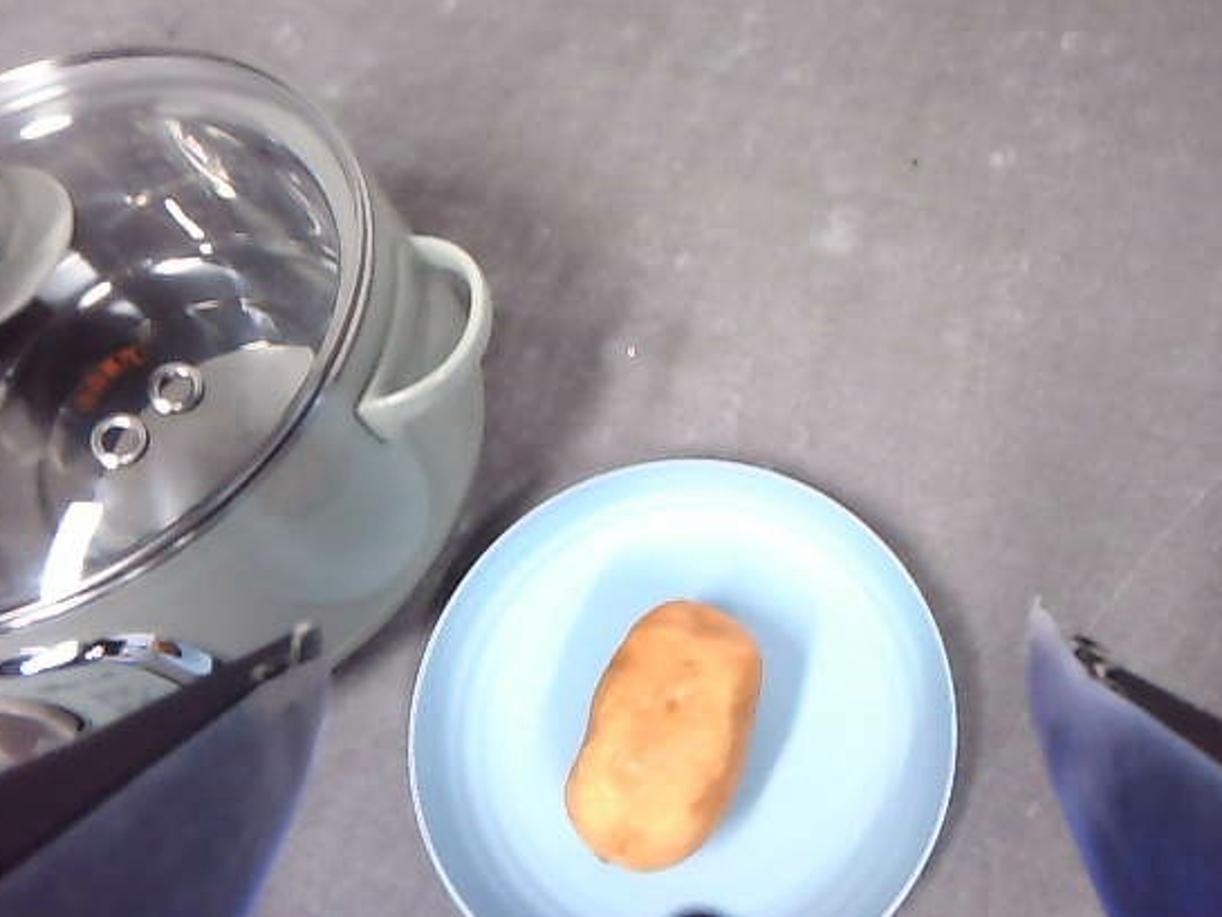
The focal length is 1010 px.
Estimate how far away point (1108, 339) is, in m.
0.435
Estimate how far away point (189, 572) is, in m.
0.309
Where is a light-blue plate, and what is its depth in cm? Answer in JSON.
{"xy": [817, 853], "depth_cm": 35.8}
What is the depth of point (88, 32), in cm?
62.8
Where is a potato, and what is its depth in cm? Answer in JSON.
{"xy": [658, 765], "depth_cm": 33.2}
